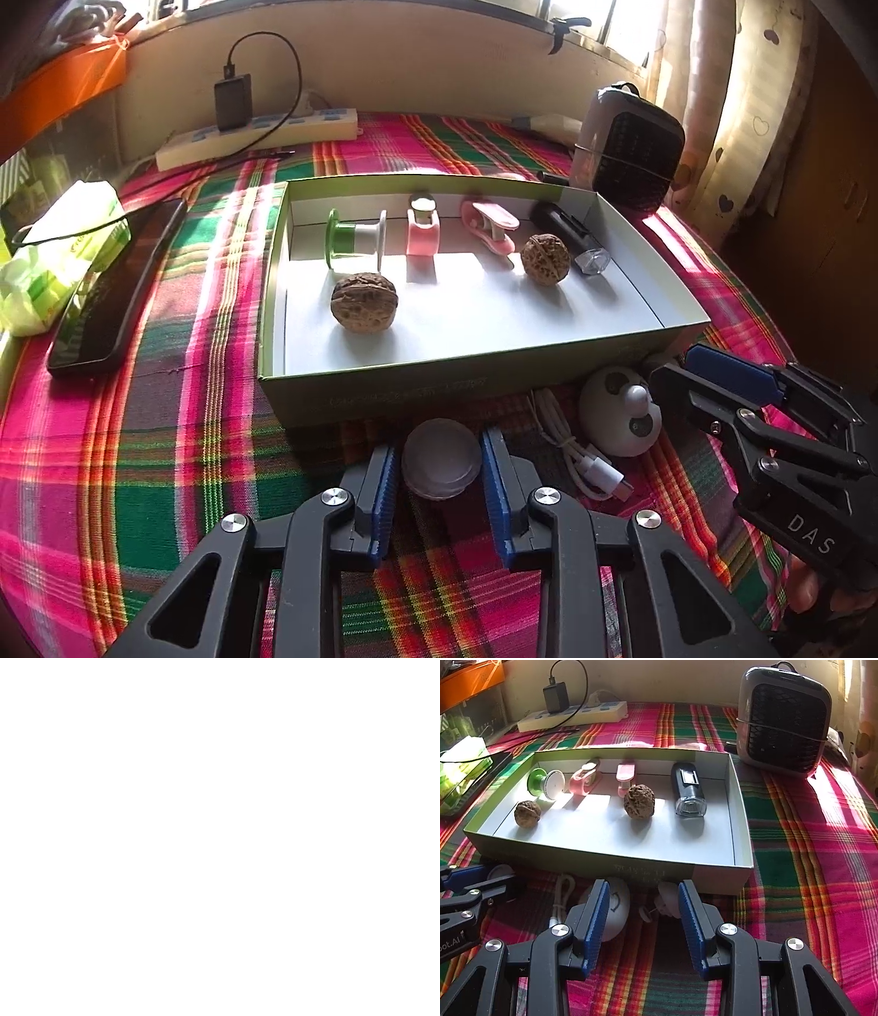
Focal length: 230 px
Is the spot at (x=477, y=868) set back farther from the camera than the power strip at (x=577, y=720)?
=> nope
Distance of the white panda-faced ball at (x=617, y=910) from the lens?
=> about 0.129m
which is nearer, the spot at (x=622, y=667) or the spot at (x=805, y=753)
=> the spot at (x=805, y=753)
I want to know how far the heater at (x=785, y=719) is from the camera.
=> about 0.204m
